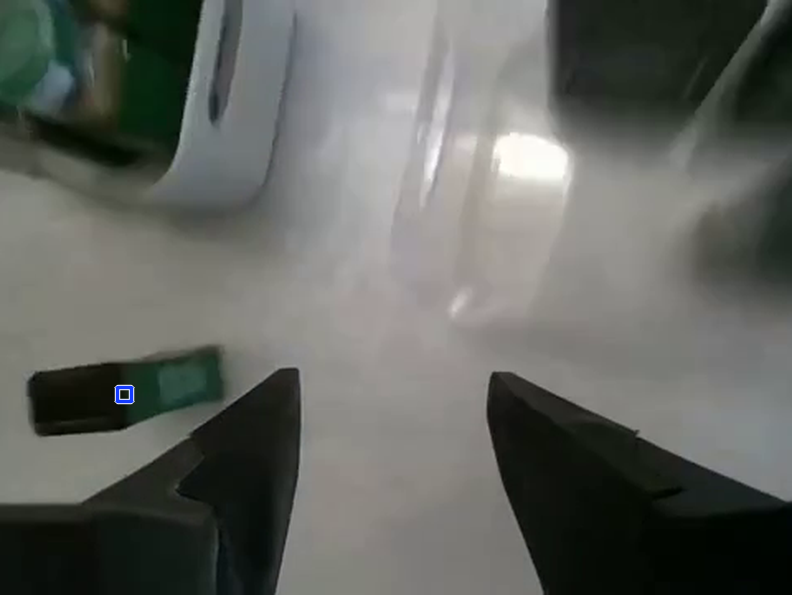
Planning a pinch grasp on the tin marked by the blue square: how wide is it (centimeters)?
2.9 centimeters or so.
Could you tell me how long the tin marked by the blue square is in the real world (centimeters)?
9.8 centimeters, roughly.
